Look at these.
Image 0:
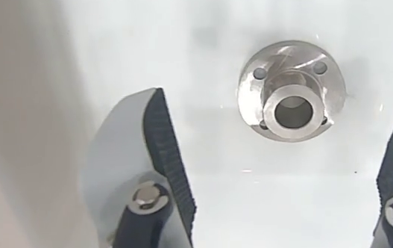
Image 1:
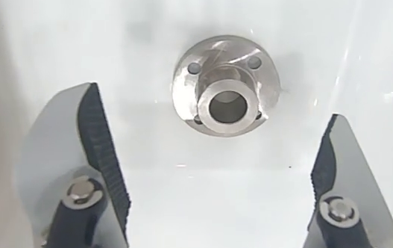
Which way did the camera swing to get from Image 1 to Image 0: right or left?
Left.
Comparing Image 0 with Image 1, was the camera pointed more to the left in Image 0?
Yes.
